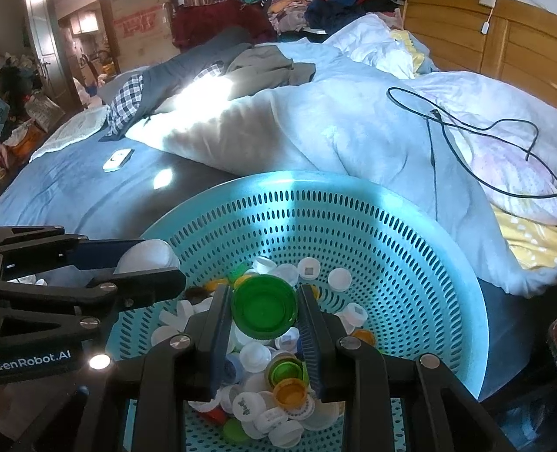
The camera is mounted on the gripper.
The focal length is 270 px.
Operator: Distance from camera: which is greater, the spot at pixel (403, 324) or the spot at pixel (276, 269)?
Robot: the spot at pixel (276, 269)
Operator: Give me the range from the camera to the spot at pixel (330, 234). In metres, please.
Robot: 0.354 metres
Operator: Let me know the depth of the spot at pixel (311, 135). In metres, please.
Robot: 0.467 metres
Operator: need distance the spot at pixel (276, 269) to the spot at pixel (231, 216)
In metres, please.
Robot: 0.089 metres
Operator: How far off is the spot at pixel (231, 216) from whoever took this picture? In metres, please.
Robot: 0.339 metres
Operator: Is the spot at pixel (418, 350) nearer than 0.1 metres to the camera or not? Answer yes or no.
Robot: no
